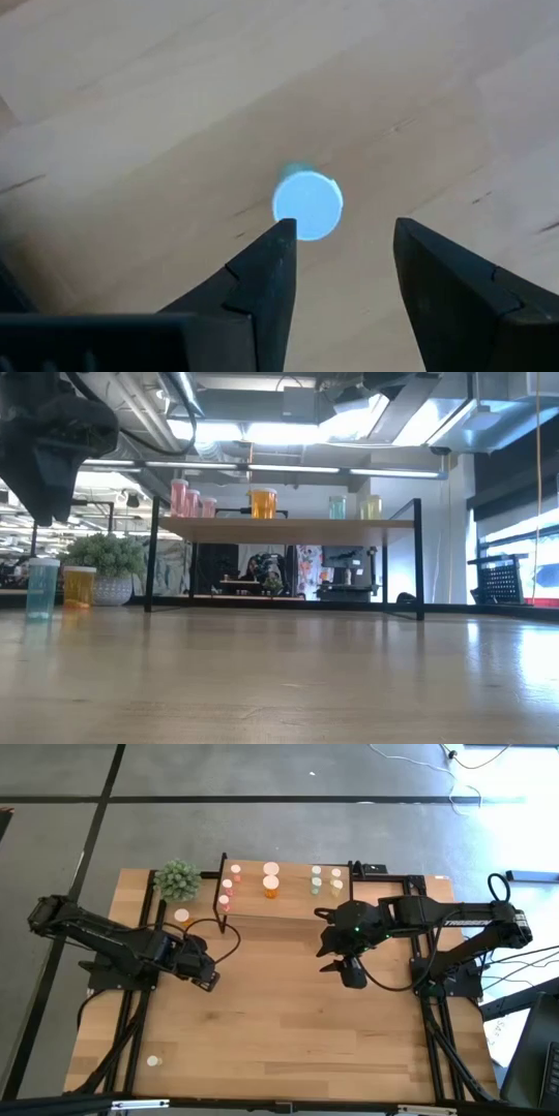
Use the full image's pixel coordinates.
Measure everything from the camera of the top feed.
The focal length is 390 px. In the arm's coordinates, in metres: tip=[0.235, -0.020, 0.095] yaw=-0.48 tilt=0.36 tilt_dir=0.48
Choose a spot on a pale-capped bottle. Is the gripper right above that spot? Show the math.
Pale-capped bottle: pixel (308, 203)
Going straight down, the gripper lands at: (310, 216)
Offset right in the picture ≈ -0.001 m
Offset up in the picture ≈ 0.005 m
Picture right, in the arm's axes = (cos(yaw), sin(yaw)) = (cos(-0.48), sin(-0.48)) = (0.887, -0.462)
Picture up, in the arm's axes = (-sin(yaw), cos(yaw)) = (0.462, 0.887)
Move = offset right × picture right + offset up × picture up = -0.001 × (0.887, -0.462) + 0.005 × (0.462, 0.887) = (0.001, 0.005) m
Target = tip + move = (0.235, -0.020) + (0.001, 0.005) = (0.236, -0.015) m
Distance to move = √(0.001² + 0.005²) = 0.005 m
Lined up (within 0.02 m)? 0.005 < 0.02, so yes
